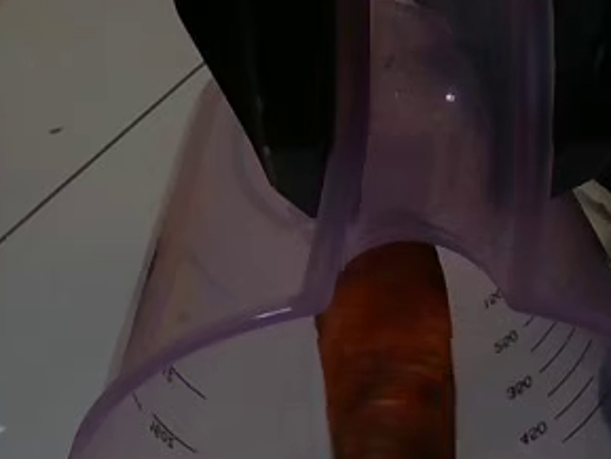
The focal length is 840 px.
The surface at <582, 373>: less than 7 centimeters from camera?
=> No
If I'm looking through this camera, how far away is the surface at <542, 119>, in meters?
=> 0.083 meters
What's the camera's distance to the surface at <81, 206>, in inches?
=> 27.5 inches
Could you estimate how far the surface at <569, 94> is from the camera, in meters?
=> 0.079 meters
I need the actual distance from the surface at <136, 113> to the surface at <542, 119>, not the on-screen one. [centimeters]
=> 65.9 centimeters
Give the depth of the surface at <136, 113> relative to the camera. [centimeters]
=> 71.6 centimeters
